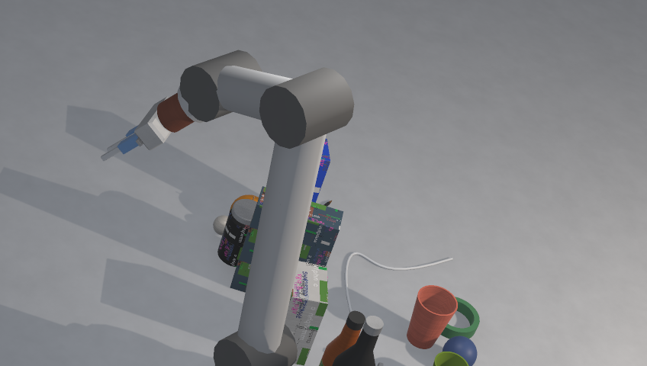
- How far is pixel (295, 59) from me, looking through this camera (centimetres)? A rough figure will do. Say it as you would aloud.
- Three hundred thirty-six centimetres
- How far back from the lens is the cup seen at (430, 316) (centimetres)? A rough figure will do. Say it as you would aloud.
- Two hundred sixty-six centimetres
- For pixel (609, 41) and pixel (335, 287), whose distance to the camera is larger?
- Pixel (609, 41)
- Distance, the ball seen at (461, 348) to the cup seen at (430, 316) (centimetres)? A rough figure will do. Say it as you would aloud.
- Nine centimetres
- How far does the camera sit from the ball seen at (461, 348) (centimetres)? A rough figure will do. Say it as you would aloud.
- Two hundred sixty-seven centimetres
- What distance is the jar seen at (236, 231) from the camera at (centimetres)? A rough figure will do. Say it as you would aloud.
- Two hundred seventy centimetres
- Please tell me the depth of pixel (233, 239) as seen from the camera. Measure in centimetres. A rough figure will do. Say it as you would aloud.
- Two hundred seventy-one centimetres
